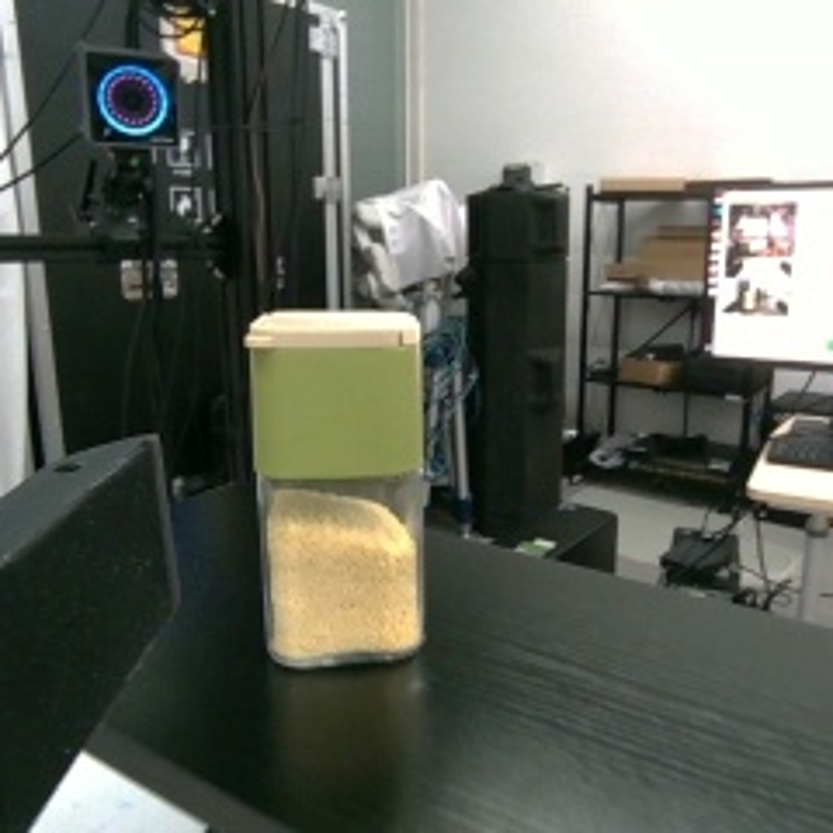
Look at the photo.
(1) How much is the width of the container near (331, 359)?
Solution: roughly 60 mm
(2) How long is the container near (331, 359), measured along its longest visible side?
Solution: roughly 127 mm
(3) Camera-to-container near (331, 359) range?
Solution: roughly 255 mm
